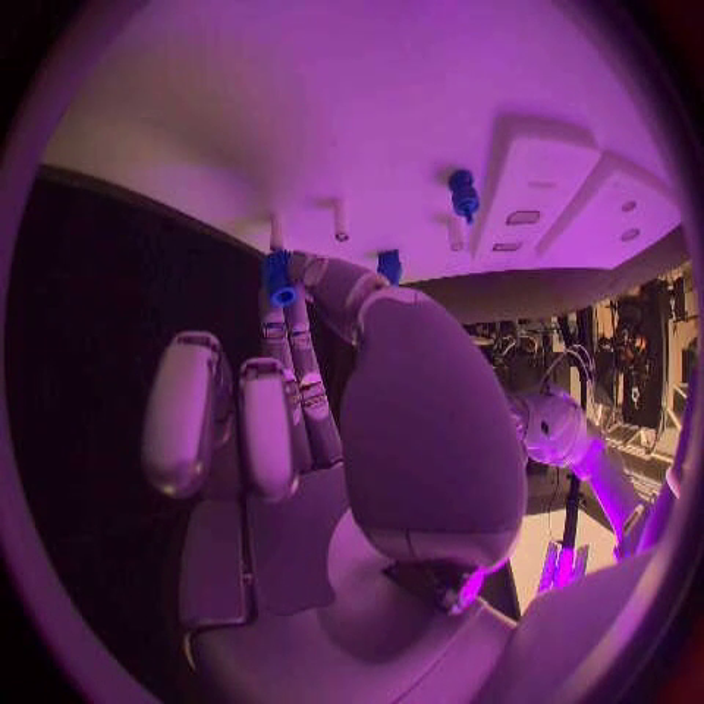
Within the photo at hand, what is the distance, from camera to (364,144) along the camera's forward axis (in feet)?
0.212

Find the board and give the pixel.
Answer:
[176, 132]

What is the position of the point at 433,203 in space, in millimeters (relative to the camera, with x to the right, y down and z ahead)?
(51, -70, 97)

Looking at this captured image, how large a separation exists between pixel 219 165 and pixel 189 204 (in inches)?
1.37

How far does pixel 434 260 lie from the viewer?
0.544ft

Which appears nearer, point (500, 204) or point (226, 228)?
point (500, 204)

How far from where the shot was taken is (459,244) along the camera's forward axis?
0.108m

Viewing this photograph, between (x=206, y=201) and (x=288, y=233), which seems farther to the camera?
(x=288, y=233)

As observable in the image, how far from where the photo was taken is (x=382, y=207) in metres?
0.104

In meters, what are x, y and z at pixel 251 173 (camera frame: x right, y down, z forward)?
(-0.045, -0.067, 0.072)

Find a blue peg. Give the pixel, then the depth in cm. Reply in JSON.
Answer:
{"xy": [464, 195], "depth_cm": 7.4}

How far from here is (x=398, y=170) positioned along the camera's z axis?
7.8 cm

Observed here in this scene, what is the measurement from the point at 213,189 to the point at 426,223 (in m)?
0.129

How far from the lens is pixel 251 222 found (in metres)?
0.105

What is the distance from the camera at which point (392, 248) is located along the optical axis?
149 mm

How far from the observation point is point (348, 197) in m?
0.095

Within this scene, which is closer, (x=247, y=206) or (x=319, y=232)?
(x=247, y=206)

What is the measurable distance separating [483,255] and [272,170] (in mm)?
165

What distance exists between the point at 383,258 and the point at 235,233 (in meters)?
0.114
